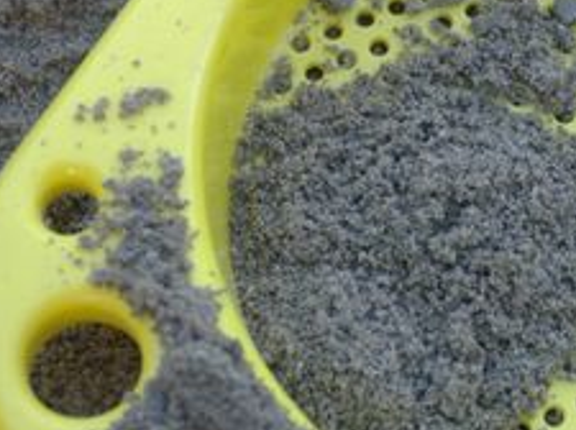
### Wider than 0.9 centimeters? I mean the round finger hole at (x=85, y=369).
yes

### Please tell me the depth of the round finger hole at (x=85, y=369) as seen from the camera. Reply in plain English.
Measured from the camera, the round finger hole at (x=85, y=369) is 54.9 centimeters away.

